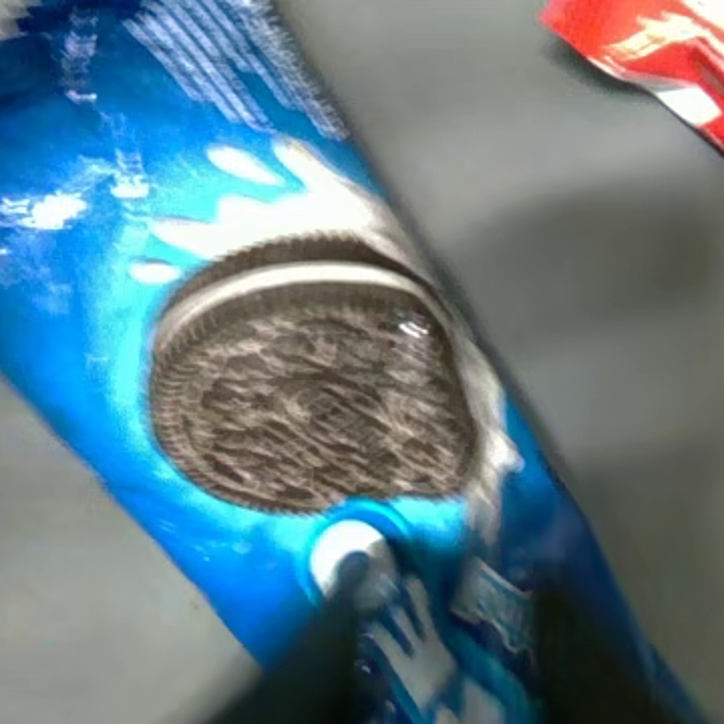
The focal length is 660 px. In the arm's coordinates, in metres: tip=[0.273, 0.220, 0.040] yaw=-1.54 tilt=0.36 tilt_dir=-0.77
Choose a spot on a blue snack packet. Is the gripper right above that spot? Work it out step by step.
Blue snack packet: at (99, 171)
Going straight down, the gripper lands at: (429, 584)
Offset right in the picture ≈ -0.043 m
Offset up in the picture ≈ 0.060 m
Picture right, in the arm's axes = (cos(yaw), sin(yaw)) = (cos(-1.54), sin(-1.54)) = (0.031, -1.000)
Picture up, in the arm's axes = (-sin(yaw), cos(yaw)) = (1.000, 0.031)
Move = offset right × picture right + offset up × picture up = -0.043 × (0.031, -1.000) + 0.060 × (1.000, 0.031) = (0.059, 0.045) m
Target = tip + move = (0.273, 0.220) + (0.059, 0.045) = (0.332, 0.265) m
Length of the move = √(0.059² + 0.045²) = 0.074 m
Lined up (within 0.02 m)? 0.074 ≥ 0.02, so no
